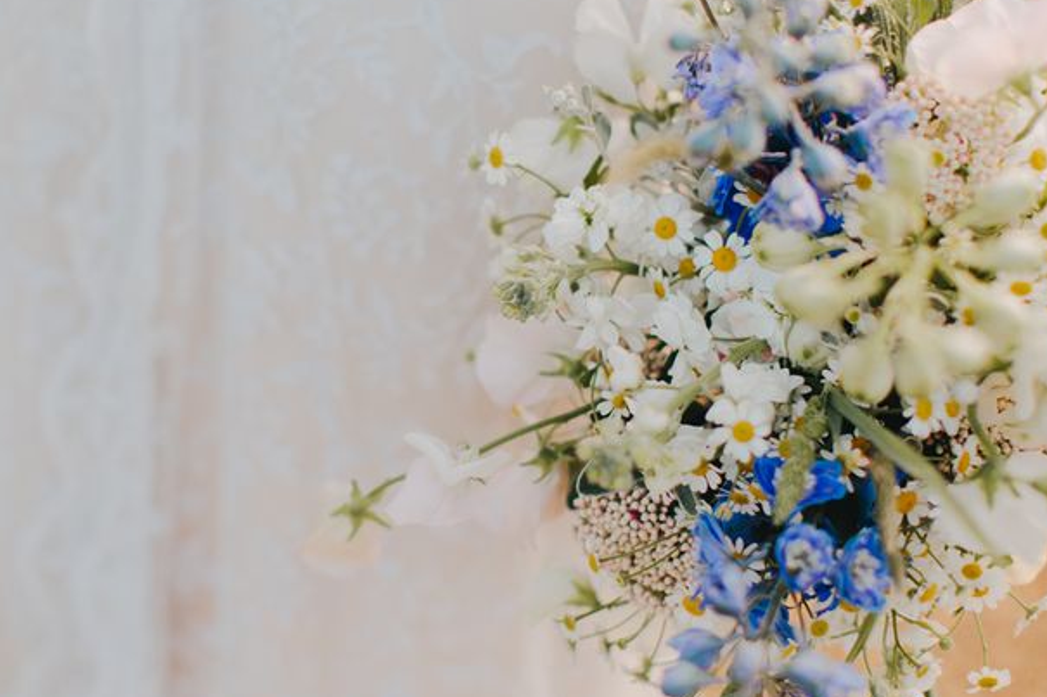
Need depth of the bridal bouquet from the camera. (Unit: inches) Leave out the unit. 26.8
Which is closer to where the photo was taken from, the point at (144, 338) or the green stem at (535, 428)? green stem at (535, 428)
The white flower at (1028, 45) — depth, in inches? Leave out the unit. 26.9
